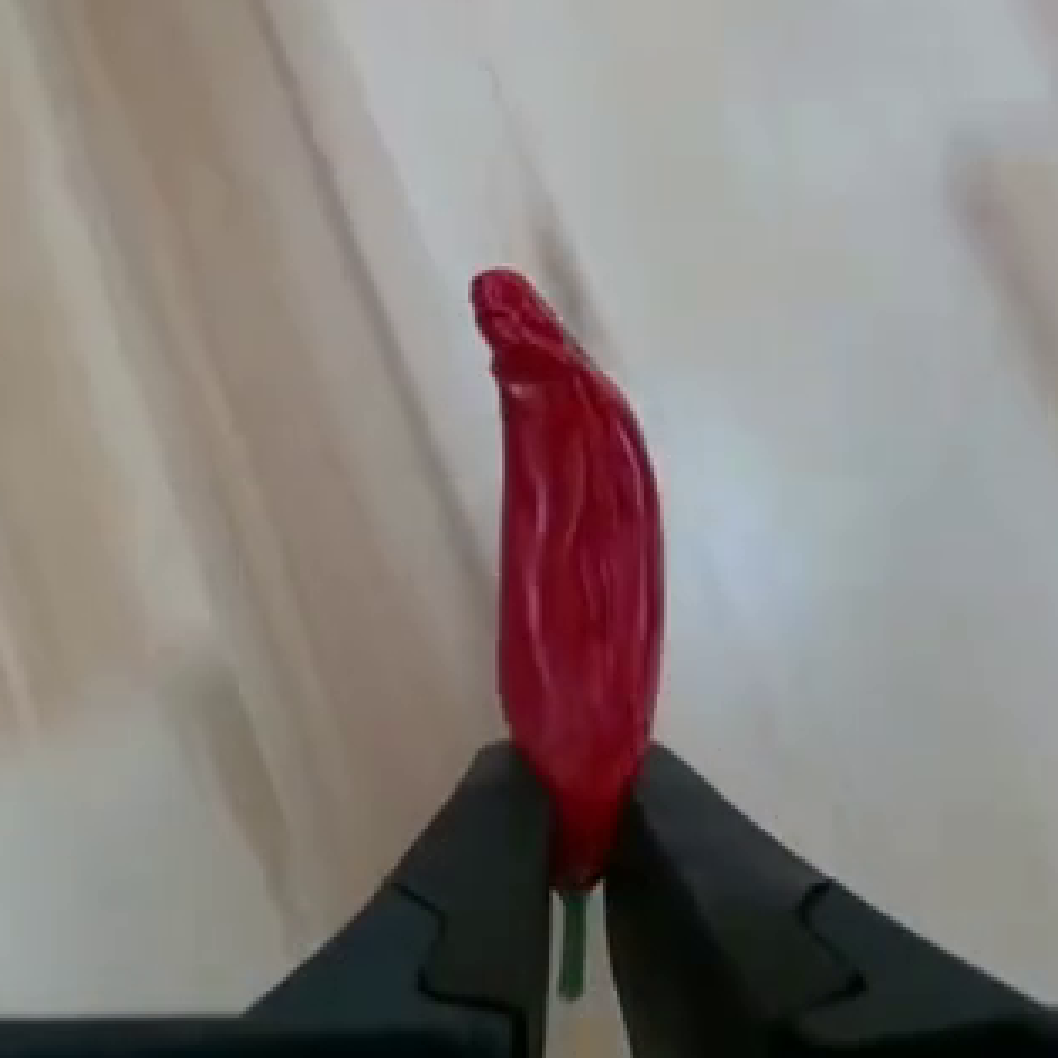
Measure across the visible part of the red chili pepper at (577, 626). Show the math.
Actual size ≈ 1.5 cm
Opposite edges: (499, 632), (660, 621)
Apparent size = √((660 − 499)² + (632 − 621)²) = 161 px
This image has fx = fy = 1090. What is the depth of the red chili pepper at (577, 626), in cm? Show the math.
Depth = focal length × actual size / apparent size = 1090 × 1.5 / 161 = 10.2 cm
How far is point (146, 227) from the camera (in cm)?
15.4
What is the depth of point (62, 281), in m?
0.153
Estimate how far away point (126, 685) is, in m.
0.144
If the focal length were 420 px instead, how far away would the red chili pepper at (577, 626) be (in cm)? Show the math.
Depth = focal length × actual size / apparent size = 420 × 1.5 / 161 = 3.9 cm
